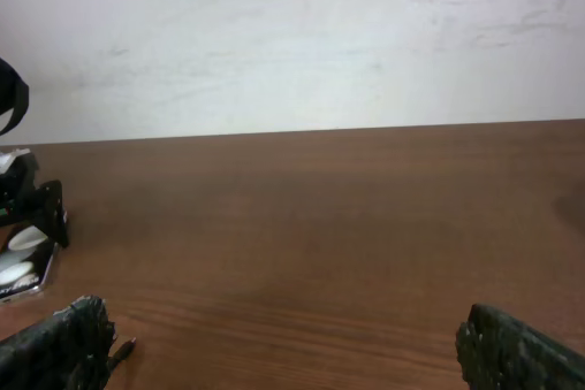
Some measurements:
(1) Is the gripper currently to the right of the phone at pixel <14, 280>, so that it must move left?
Solution: yep
(2) How far is it, along the gripper's heading, from the fingertips to the phone at pixel <14, 280>?
Solution: 24.7 centimeters
